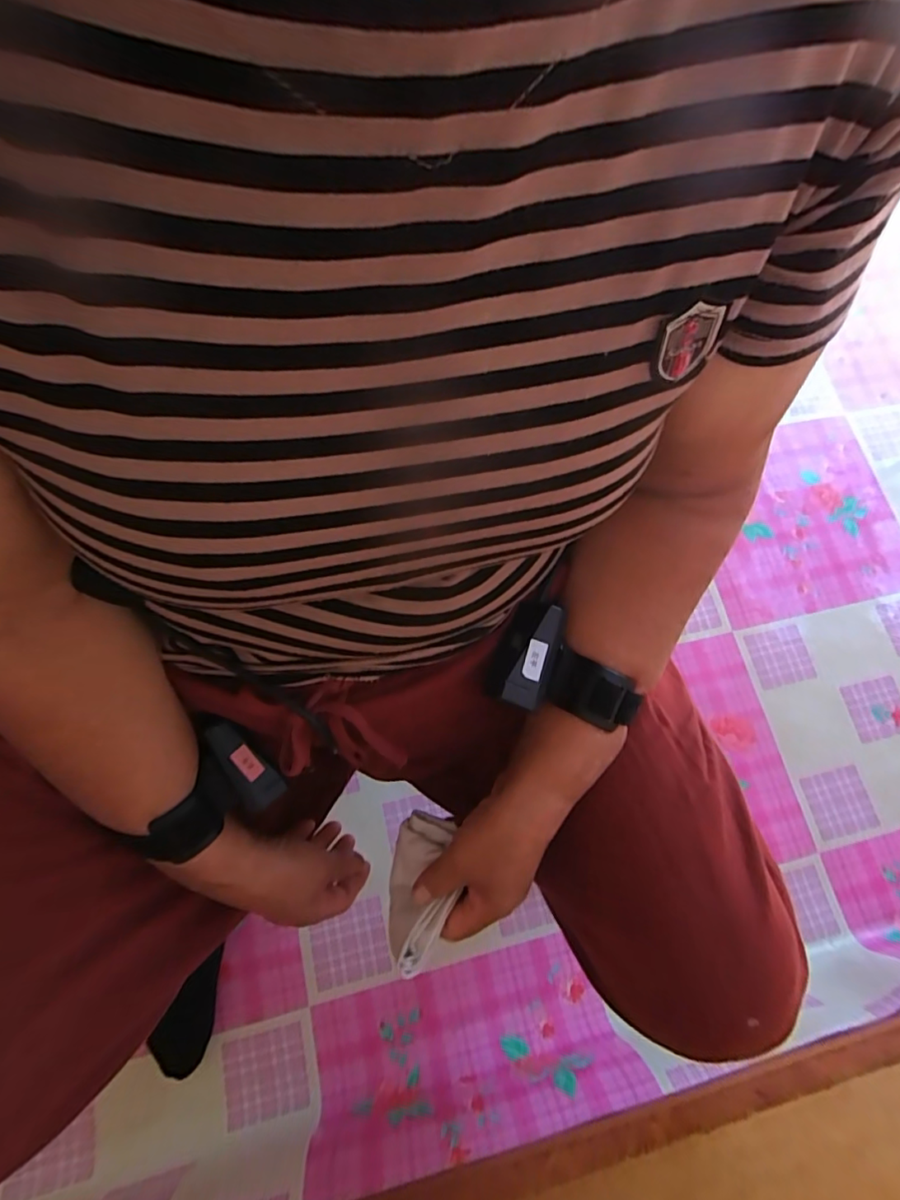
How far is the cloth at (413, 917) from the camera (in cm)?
38.2
